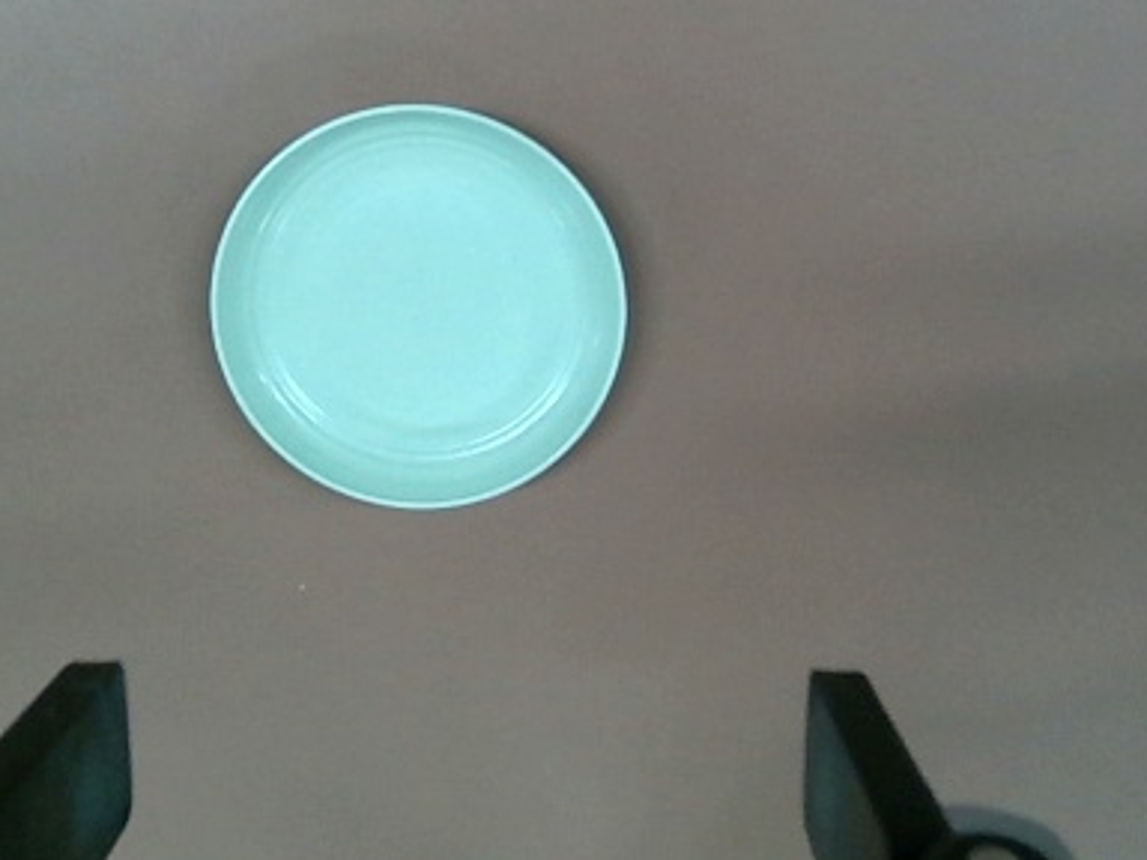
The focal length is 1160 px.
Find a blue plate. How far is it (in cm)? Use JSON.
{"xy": [416, 300], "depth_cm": 57.5}
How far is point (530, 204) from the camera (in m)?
0.563
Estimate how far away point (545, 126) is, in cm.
56.3
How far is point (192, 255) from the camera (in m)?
0.577
